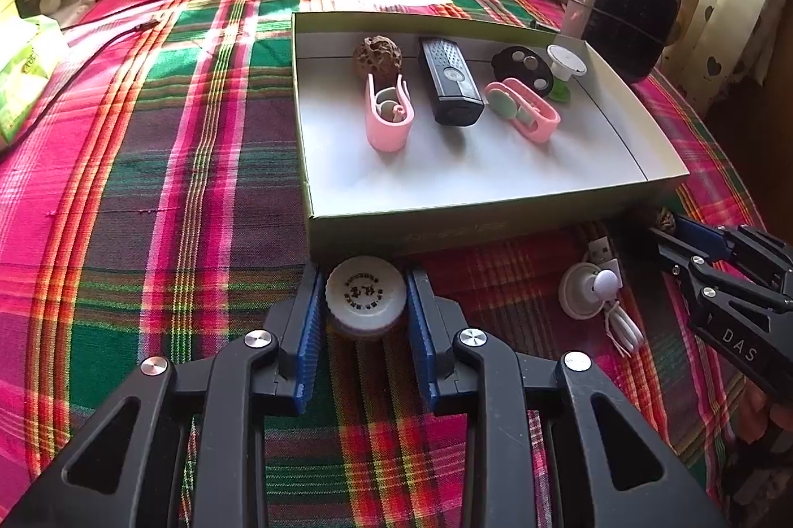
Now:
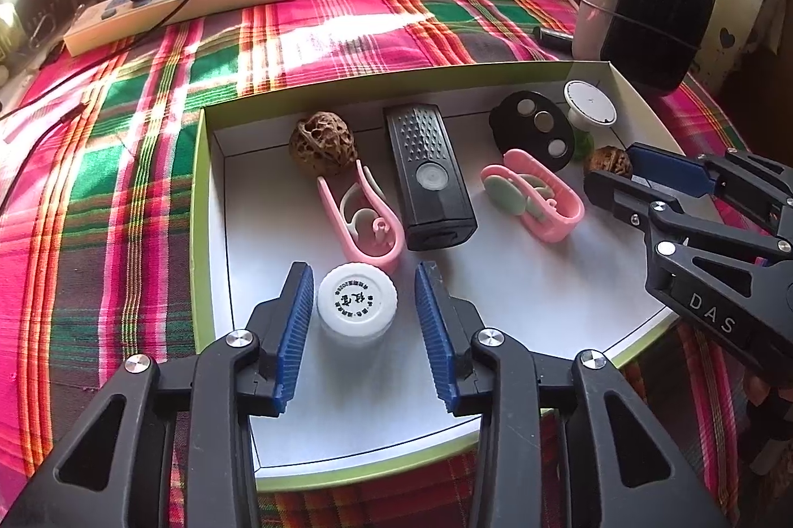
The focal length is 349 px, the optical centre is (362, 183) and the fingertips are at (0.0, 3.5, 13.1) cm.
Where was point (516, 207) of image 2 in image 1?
[510, 112]
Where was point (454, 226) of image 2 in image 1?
[469, 102]
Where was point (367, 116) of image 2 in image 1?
[406, 46]
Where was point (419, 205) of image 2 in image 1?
[444, 86]
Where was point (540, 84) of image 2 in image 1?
[530, 45]
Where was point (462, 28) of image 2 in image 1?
[473, 12]
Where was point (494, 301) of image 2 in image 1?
[495, 167]
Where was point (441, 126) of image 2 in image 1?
[459, 53]
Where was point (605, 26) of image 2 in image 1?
[585, 17]
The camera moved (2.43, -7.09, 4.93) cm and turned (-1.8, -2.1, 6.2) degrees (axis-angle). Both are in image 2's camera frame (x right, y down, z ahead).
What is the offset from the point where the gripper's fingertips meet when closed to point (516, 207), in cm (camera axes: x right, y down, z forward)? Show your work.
Same point in image 1: (510, 112)
Lens distortion: too large to triangulate
Depth ≈ 14.5 cm
Right of the camera ≈ 6.9 cm
Down from the camera ≈ 1.1 cm
From the fingertips = (right, down, depth) - fingertips = (6.9, 1.1, 14.5) - (0.0, 3.5, 13.1) = (6.9, -2.4, 1.4) cm
Between the fingers? no
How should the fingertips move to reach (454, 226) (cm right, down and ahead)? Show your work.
Same point in image 1: (469, 102)
Lens distortion: small
Corrected for the turn = (469, 102) rotated by (1.8, 2.1, -6.2) degrees = (474, 77)
Parallax in y = 77 - 226 = -149 px
Pixels from centre = 77 - 183 = -106 px
Depth = (focal length × move down - pixels from centre × move ahead) / parallax = (349 × (-7.09) - (-106) × 4.93) / (-149) = (-2474.41 - (-522.58)) / (-149) = -1951.83 / (-149) = 13.1 cm
Right of the camera ≈ 3.6 cm
Down from the camera ≈ 1.7 cm
From the fingertips = (right, down, depth) - fingertips = (3.6, 1.7, 13.1) - (0.0, 3.5, 13.1) = (3.6, -1.8, 0.0) cm
Between the fingers? maybe
